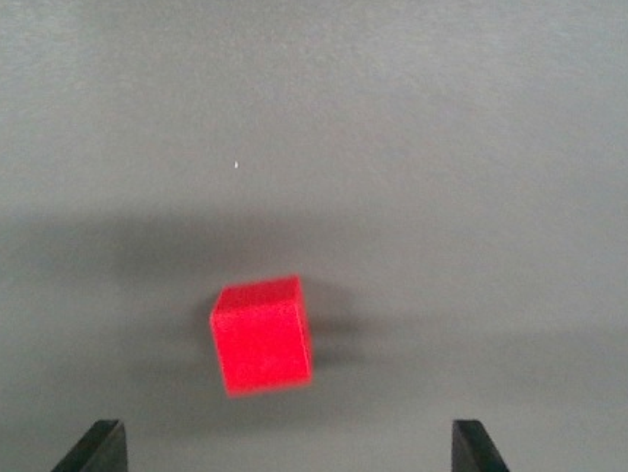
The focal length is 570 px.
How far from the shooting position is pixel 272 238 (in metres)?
0.253

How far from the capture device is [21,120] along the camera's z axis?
240 mm

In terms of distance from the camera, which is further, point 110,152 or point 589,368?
point 589,368

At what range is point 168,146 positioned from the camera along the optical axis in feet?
0.798

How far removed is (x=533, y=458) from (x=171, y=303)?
0.194 m

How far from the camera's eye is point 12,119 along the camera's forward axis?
239 millimetres

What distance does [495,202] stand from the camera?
251mm

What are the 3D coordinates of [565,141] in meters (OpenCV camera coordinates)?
(0.110, -0.041, 0.246)

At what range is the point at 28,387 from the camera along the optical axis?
26.6cm

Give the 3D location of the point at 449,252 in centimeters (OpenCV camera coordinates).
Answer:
(6.1, 0.7, 25.6)

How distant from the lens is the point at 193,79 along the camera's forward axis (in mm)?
238

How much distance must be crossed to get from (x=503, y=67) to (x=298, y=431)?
0.628 feet

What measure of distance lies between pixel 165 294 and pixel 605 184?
204 mm

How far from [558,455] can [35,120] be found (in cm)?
29.1

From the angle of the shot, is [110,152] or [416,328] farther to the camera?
[416,328]

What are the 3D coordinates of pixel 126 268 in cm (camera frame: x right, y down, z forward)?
(-8.4, 1.5, 25.4)

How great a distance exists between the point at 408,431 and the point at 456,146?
13.9cm

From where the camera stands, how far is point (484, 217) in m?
0.253

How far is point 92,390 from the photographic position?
0.267m

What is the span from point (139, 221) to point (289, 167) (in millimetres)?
71

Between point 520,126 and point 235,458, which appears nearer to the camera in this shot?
point 520,126
